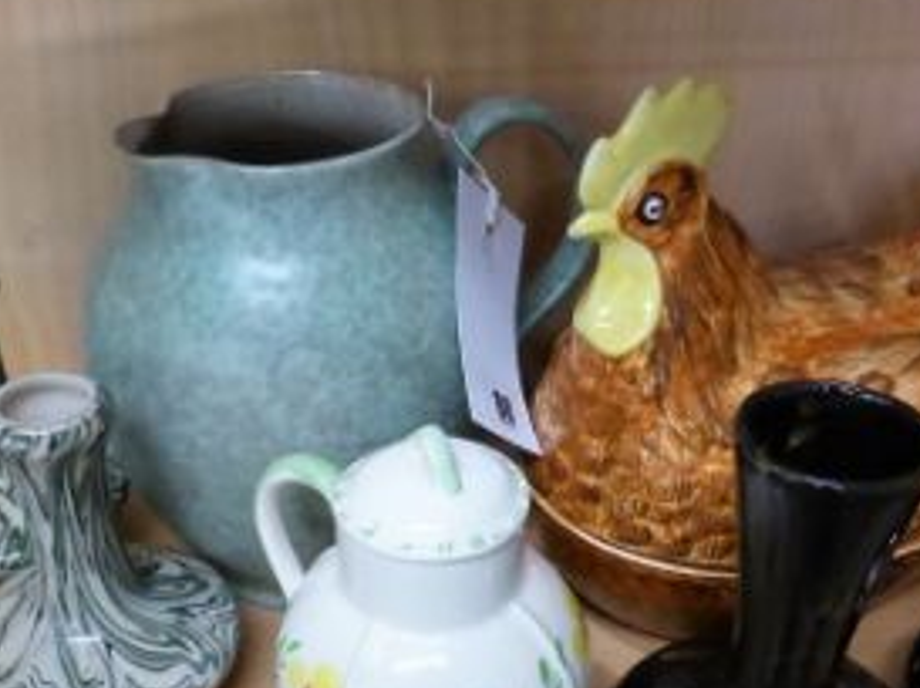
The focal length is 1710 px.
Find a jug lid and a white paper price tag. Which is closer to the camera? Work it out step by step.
Jug lid: pixel (433, 497), depth ≈ 49.3 cm
White paper price tag: pixel (490, 308), depth ≈ 56.9 cm
Compare the depths: 49.3 < 56.9
Closer to the camera: jug lid
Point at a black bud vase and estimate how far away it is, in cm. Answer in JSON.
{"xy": [786, 686], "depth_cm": 50.3}
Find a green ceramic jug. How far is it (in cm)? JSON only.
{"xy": [284, 288], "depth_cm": 54.2}
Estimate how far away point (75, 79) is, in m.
0.619
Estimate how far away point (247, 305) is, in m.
0.543
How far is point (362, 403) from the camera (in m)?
0.559
